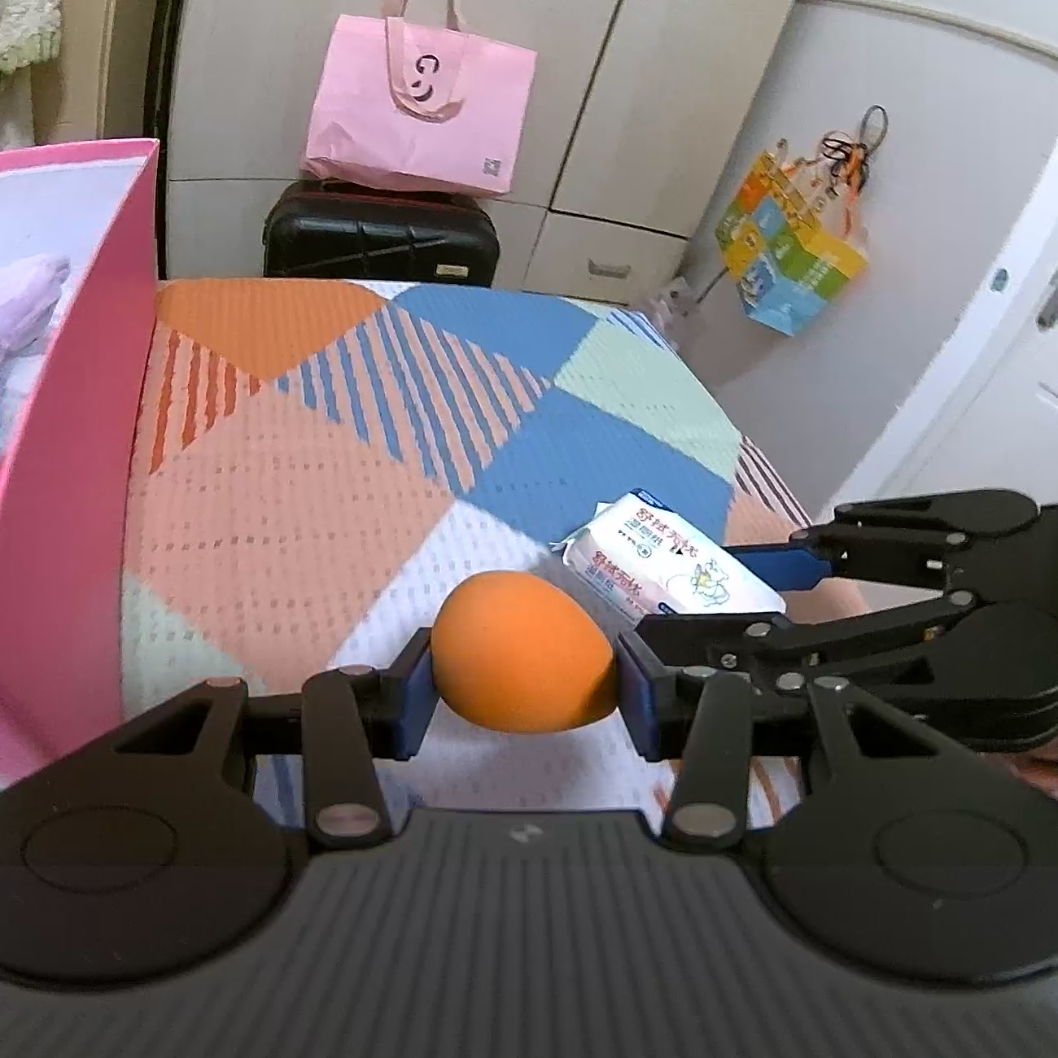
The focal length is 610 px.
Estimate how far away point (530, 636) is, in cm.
13.1
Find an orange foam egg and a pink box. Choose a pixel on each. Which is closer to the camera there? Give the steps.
Orange foam egg: pixel (522, 659), depth: about 12.9 cm
Pink box: pixel (15, 670), depth: about 7.8 cm
Compare the depths: 7.8 < 12.9
Closer to the camera: pink box
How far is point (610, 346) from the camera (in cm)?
40.9
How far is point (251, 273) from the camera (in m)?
0.950
